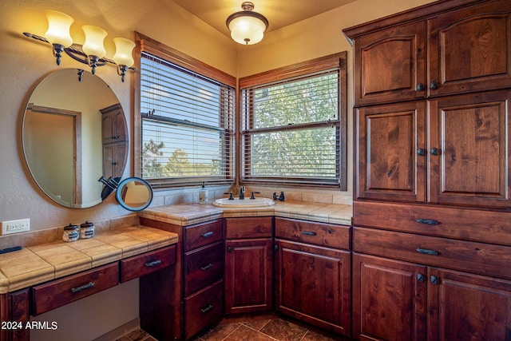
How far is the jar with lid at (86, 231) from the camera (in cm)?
169.2
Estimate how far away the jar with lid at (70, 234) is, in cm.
161.6
